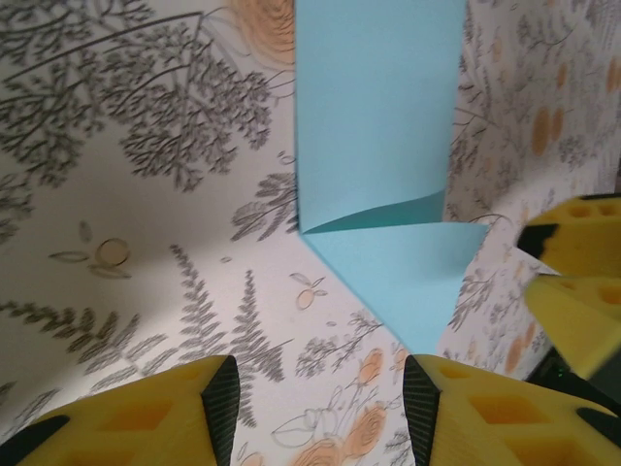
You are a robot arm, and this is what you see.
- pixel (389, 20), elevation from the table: 0.0 cm
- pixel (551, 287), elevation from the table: 6.4 cm
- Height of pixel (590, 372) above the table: 8.2 cm
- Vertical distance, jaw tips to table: 4.4 cm
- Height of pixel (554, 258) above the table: 5.1 cm
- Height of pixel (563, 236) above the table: 5.5 cm
